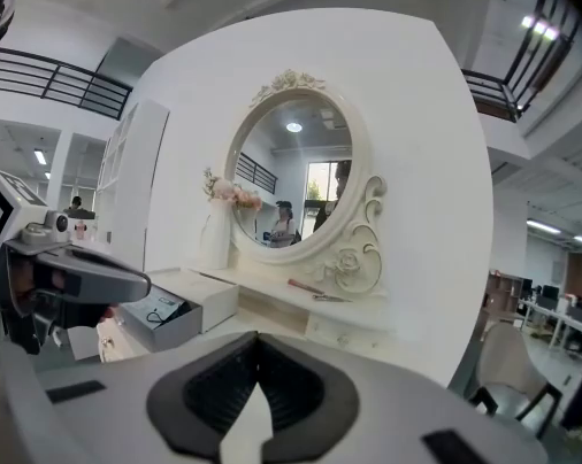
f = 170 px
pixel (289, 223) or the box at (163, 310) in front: the box at (163, 310)
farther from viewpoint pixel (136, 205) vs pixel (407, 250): pixel (136, 205)
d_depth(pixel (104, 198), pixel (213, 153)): 324 mm
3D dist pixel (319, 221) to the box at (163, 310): 462 mm
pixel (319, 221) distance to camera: 519 mm
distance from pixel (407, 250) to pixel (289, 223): 348 mm
